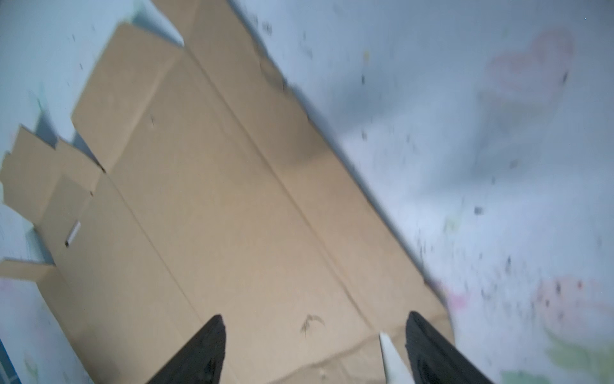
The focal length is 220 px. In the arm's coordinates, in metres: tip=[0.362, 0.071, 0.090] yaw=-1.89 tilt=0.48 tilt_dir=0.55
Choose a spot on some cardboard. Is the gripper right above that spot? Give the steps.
Cardboard: at (216, 216)
Going straight down, the gripper lands at: (347, 255)
Error right in the image ≈ -0.123 m
Error up in the image ≈ 0.018 m
Image right, in the arm's axes = (cos(yaw), sin(yaw)) = (cos(-1.89), sin(-1.89)) = (-0.314, -0.949)
Image up, in the arm's axes = (-sin(yaw), cos(yaw)) = (0.949, -0.314)
Move = error right × image right + error up × image up = -0.123 × (-0.314, -0.949) + 0.018 × (0.949, -0.314) = (0.056, 0.111) m
Target = tip + move = (0.362, 0.071) + (0.056, 0.111) = (0.418, 0.182) m
Length of the move = √(0.056² + 0.111²) = 0.124 m
Lined up (within 0.02 m)? 0.124 ≥ 0.02, so no
